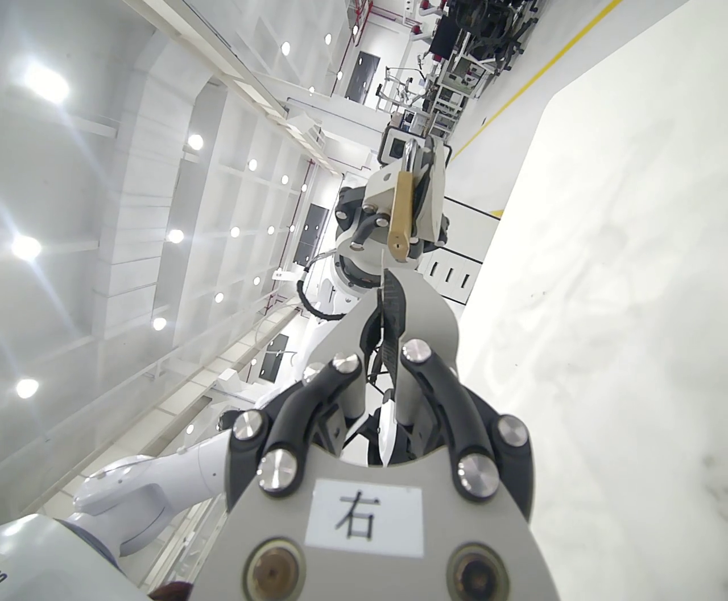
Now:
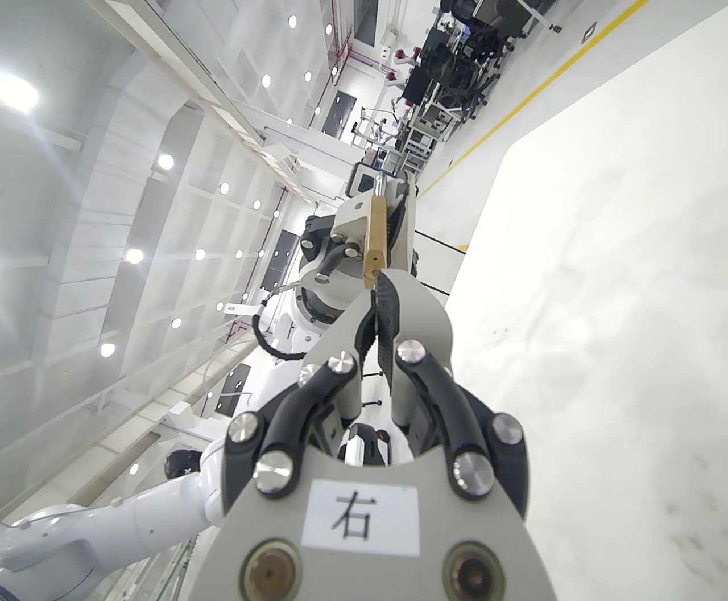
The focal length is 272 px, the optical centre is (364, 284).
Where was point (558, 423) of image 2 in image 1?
[594, 382]
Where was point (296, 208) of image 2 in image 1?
[322, 180]
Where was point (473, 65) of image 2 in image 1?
[507, 10]
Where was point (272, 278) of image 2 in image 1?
[303, 252]
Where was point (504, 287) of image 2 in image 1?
[542, 250]
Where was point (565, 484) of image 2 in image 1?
[598, 438]
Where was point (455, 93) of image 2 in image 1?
[487, 42]
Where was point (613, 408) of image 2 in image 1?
[652, 366]
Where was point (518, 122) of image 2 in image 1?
[561, 70]
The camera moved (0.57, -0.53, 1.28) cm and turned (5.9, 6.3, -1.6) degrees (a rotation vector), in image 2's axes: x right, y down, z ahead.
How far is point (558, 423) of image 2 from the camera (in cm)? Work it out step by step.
Same point in image 1: (594, 382)
Lens distortion: too large to triangulate
Depth ≈ 22.9 cm
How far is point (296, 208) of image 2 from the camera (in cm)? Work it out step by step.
Same point in image 1: (322, 180)
Lens distortion: small
Without the rotation = (322, 180) rotated by (-5.9, -6.3, 1.6) degrees = (295, 208)
Parallax in x = 295 − 296 = -1 px, too small to triangulate
Depth ≈ 666.7 cm
